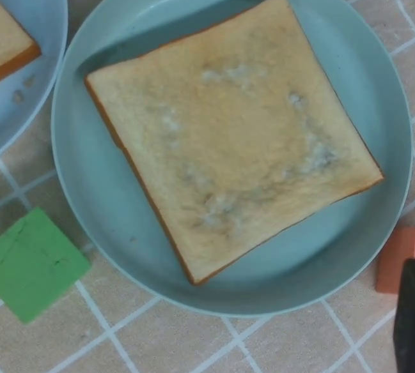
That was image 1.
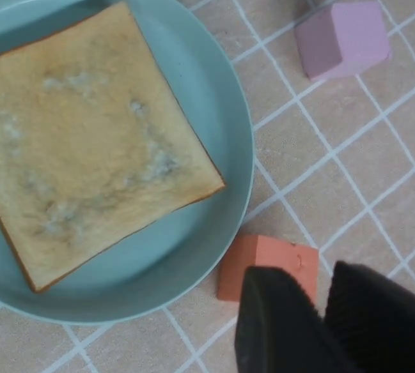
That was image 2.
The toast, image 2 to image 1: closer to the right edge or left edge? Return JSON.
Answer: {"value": "right edge"}
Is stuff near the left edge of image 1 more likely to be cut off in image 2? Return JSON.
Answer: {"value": "yes"}
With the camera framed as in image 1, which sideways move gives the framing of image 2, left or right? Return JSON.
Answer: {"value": "right"}
